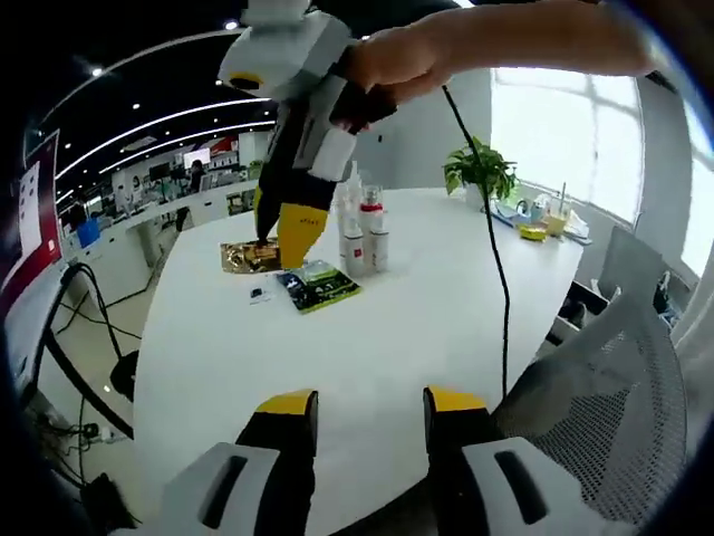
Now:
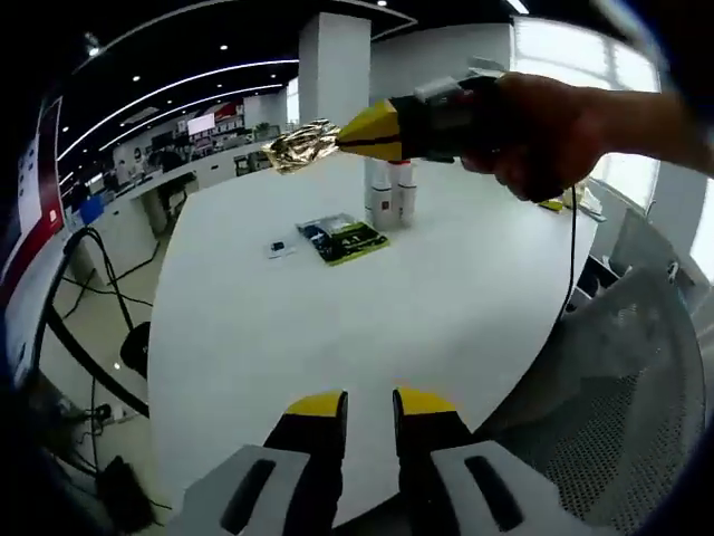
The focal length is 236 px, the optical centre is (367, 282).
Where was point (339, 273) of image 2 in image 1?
[313, 319]
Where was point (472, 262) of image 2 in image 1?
[443, 306]
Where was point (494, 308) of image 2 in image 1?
[462, 352]
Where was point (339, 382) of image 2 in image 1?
hidden
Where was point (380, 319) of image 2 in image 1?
[345, 367]
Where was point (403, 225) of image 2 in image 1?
[376, 271]
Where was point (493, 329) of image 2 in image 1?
[459, 373]
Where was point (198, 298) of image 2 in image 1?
[181, 339]
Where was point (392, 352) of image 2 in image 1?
[353, 398]
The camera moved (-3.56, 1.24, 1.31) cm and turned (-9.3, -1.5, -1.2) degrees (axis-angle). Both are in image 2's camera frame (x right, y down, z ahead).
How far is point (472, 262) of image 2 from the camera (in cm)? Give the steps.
Same point in image 1: (443, 306)
Lens distortion: too large to triangulate
Depth ~ 35.0 cm
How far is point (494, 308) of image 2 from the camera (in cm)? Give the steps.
Same point in image 1: (462, 352)
Lens distortion: too large to triangulate
Depth ~ 27.2 cm
